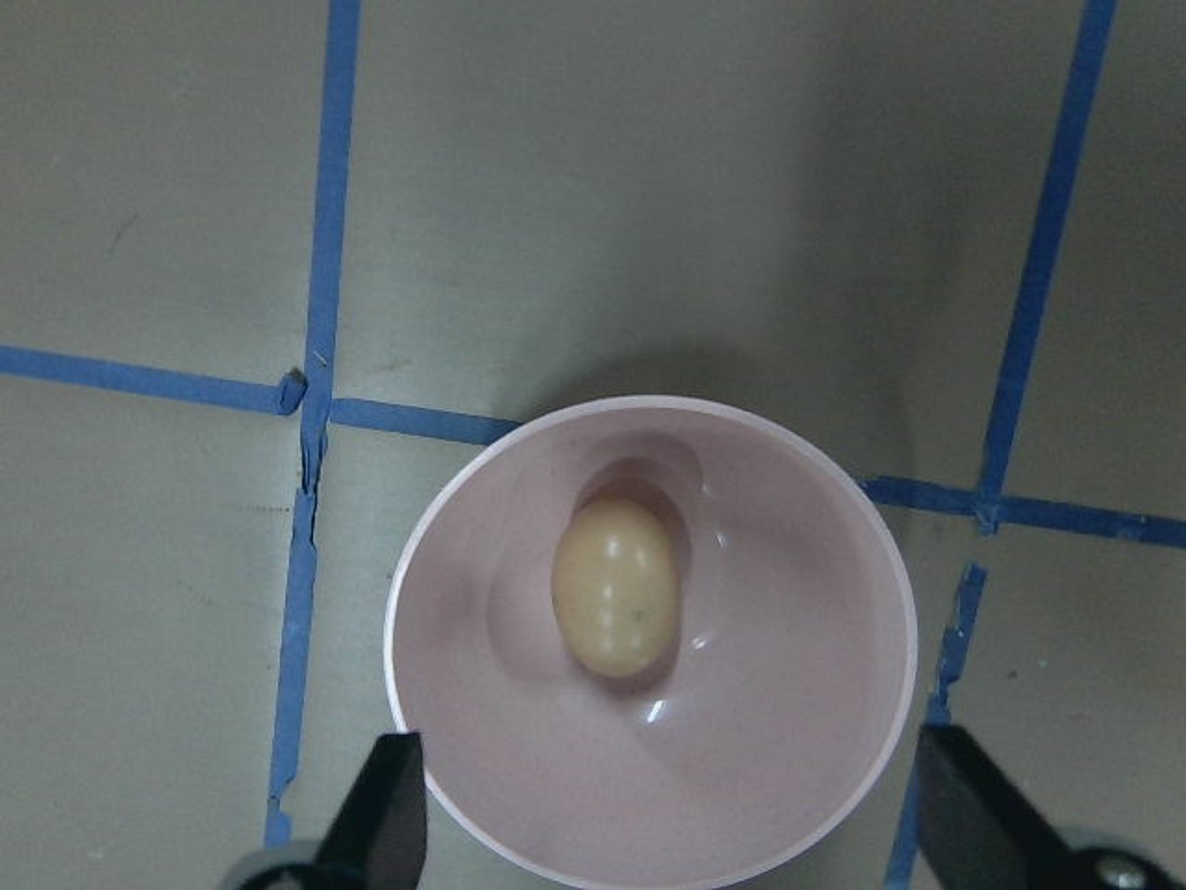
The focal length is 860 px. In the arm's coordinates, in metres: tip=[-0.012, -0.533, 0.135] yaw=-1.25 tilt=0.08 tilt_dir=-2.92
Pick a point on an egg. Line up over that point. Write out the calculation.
Egg: pixel (616, 573)
Going straight down, the gripper lands at: (640, 568)
Gap right in the picture ≈ -0.008 m
Gap up in the picture ≈ -0.002 m
Picture right, in the arm's axes = (cos(yaw), sin(yaw)) = (cos(-1.25), sin(-1.25)) = (0.315, -0.949)
Picture up, in the arm's axes = (-sin(yaw), cos(yaw)) = (0.949, 0.315)
Move = gap right × picture right + gap up × picture up = -0.008 × (0.315, -0.949) + (-0.002) × (0.949, 0.315) = (-0.004, 0.007) m
New position = tip + move = (-0.012, -0.533) + (-0.004, 0.007) = (-0.016, -0.526) m
Length of the move = √((-0.004)² + 0.007²) = 0.008 m
Lined up already (within 0.02 m)? 0.008 < 0.02, so yes
